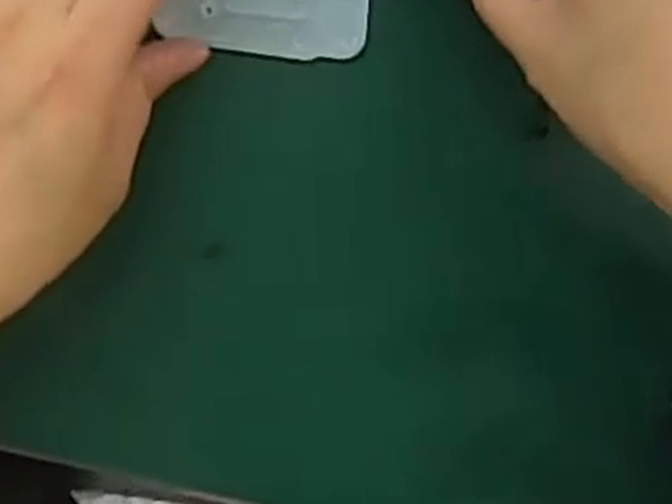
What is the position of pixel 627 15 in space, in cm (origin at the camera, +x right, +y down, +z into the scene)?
(7.0, -5.8, 25.1)

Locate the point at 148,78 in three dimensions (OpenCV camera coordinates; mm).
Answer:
(-56, -52, 298)

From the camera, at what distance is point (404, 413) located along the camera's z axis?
1.291 ft

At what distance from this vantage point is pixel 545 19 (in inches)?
10.86

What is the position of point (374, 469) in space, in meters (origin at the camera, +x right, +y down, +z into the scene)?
(0.013, 0.079, 0.393)

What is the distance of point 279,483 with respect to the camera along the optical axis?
39.0 centimetres

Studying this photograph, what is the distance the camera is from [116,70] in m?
0.259

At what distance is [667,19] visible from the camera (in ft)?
0.812

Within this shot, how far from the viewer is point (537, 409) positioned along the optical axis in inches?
15.38

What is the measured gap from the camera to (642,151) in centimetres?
26.5

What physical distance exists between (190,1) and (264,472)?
177 mm

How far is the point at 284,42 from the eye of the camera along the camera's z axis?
327 mm

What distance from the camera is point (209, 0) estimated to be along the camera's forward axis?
12.52 inches
